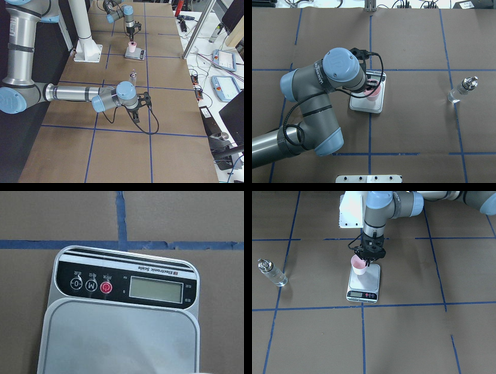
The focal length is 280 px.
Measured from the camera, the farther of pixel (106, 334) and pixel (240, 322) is pixel (240, 322).
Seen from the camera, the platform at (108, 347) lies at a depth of 25.2 cm.
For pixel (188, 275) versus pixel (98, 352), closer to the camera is pixel (98, 352).
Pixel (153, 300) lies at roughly 28.1 cm from the camera.
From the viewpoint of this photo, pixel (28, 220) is 29.6 cm away.
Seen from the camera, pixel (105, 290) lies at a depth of 27.5 cm.
